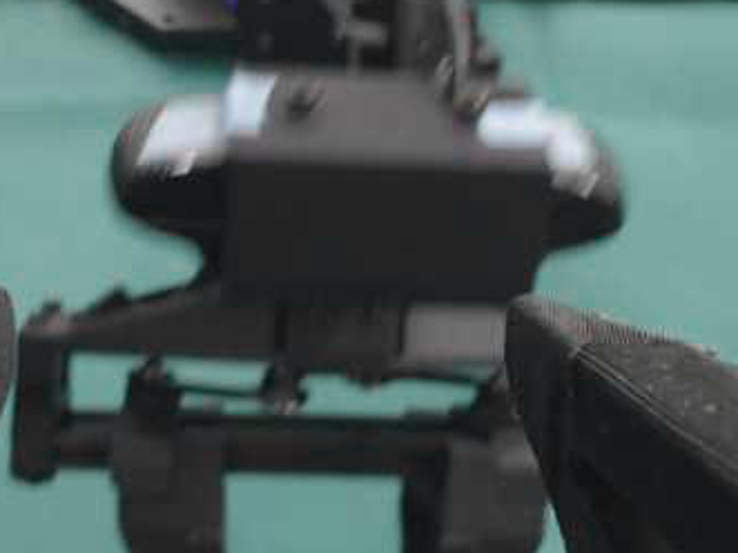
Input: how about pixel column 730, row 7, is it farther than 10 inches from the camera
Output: Yes.
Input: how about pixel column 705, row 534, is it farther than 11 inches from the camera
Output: No.
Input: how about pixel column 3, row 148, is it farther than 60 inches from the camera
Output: No.
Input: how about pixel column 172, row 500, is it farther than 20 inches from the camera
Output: No.
